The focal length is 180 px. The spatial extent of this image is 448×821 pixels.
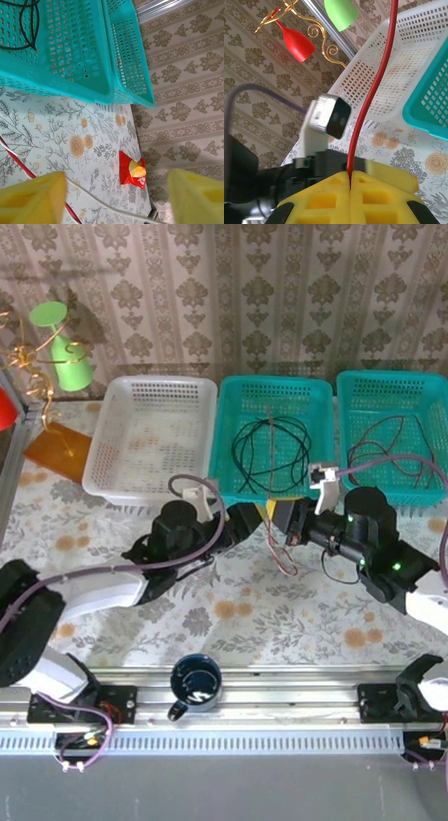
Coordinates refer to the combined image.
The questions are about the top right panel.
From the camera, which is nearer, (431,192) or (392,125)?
(431,192)

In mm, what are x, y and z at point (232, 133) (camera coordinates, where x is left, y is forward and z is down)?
(360, 655, 74)

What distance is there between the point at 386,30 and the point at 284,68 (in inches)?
15.95

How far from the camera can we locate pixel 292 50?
2.072 ft

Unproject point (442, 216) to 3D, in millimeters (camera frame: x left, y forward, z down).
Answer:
(-157, 258, 155)

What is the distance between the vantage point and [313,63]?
78.9 centimetres

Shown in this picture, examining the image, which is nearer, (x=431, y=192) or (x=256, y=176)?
(x=256, y=176)

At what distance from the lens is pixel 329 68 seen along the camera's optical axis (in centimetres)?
83.6

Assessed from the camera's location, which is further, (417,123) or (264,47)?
(264,47)

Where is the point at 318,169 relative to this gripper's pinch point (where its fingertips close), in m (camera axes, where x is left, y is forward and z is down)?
(0.021, 0.054, 0.010)

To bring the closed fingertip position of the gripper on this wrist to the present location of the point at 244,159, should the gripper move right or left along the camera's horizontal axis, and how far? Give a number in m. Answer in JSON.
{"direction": "left", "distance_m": 0.095}

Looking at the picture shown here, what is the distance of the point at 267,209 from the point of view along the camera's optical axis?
18.2 centimetres

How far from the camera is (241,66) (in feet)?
2.125

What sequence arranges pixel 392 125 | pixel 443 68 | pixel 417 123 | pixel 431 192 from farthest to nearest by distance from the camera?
pixel 392 125 → pixel 443 68 → pixel 431 192 → pixel 417 123

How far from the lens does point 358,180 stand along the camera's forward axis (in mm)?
80

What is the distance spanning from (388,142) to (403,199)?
35.8 cm

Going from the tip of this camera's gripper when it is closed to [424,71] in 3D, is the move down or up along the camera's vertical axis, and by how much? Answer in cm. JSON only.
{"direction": "up", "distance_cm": 10.8}

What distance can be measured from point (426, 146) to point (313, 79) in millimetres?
572

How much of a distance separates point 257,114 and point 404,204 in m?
0.706

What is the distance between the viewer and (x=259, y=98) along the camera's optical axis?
27.19 inches

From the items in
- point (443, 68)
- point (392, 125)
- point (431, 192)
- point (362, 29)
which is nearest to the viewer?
point (431, 192)

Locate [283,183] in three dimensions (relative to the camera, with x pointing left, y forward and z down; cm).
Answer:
(5.2, 18.1, 7.0)

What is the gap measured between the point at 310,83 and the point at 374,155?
19.05 inches

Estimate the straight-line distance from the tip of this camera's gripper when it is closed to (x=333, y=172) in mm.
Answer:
45

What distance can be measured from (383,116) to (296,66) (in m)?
0.536

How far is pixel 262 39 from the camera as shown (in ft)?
2.209

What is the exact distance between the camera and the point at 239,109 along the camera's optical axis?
658mm
